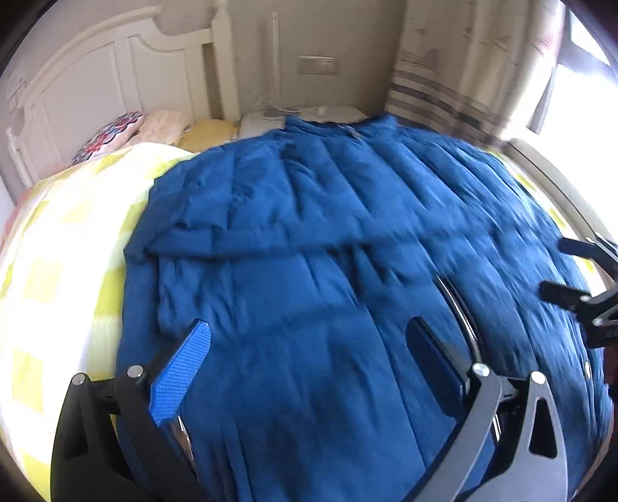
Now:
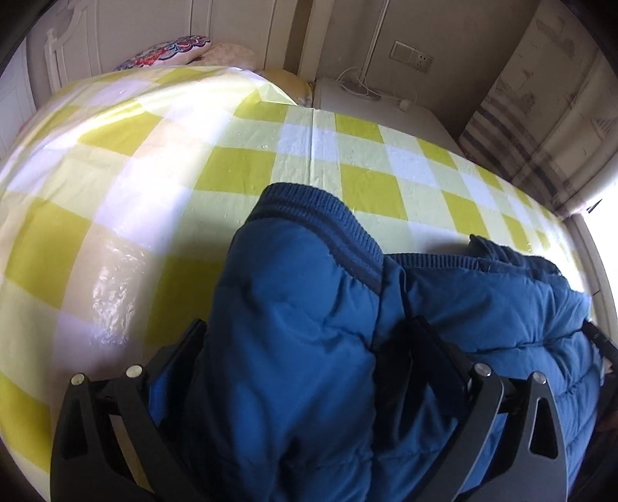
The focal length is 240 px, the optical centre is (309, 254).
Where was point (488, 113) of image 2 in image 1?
[400, 86]
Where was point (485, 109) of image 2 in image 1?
[397, 83]
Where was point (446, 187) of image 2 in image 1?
hidden
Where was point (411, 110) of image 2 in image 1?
[331, 113]
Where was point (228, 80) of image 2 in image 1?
[132, 147]
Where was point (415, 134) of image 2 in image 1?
hidden
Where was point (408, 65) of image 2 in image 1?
[316, 74]
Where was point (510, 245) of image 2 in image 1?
hidden
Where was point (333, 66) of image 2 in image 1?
[252, 100]
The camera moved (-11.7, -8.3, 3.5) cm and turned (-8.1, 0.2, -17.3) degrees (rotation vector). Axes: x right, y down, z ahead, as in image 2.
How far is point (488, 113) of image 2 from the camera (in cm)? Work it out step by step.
In image 1: (400, 86)
Lens distortion: too large to triangulate
Depth by eye ~ 54.9 cm
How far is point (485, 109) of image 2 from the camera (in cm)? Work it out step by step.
In image 1: (397, 83)
Lens distortion: too large to triangulate
Depth by eye ~ 55.2 cm
